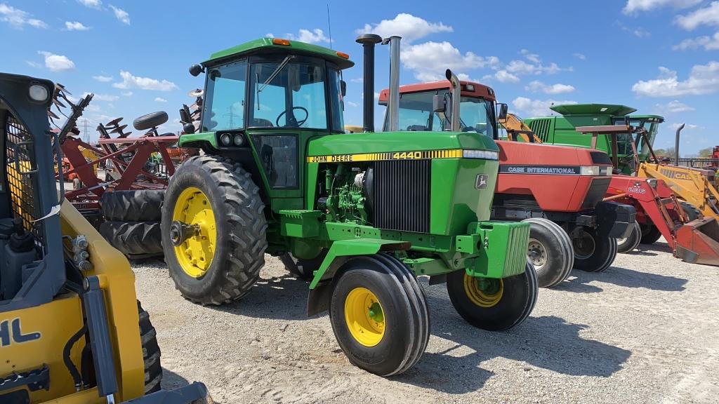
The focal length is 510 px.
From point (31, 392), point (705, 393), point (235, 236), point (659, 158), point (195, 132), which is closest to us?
point (31, 392)

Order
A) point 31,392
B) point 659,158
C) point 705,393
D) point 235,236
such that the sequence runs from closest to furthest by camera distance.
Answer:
point 31,392 < point 705,393 < point 235,236 < point 659,158

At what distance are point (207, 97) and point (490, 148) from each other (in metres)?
3.14

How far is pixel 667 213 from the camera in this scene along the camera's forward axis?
319 inches

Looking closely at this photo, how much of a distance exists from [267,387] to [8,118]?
7.08ft

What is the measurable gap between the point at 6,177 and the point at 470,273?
10.2 ft

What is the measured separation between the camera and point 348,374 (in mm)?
3523

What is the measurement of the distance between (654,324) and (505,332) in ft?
5.55

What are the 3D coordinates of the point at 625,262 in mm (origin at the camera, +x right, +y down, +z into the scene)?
(4307, 982, 8172)

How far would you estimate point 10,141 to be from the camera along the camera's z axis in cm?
265

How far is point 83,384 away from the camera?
229cm

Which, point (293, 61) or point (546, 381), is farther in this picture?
point (293, 61)

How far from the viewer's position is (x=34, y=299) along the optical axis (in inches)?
85.6

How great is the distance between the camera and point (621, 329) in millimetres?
4770

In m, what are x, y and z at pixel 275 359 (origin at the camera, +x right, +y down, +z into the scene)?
(-0.63, 1.18, 3.77)

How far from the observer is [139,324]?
2410 millimetres

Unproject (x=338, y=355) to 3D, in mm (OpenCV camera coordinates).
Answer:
(-158, 1172, 3846)

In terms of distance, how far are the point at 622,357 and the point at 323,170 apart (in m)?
3.02

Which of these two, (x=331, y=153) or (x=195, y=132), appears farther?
(x=195, y=132)

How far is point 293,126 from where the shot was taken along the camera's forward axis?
16.3 ft

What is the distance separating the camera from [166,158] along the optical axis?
8.84 meters

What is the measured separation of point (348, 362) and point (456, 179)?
62.4 inches

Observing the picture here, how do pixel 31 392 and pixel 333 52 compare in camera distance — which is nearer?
pixel 31 392
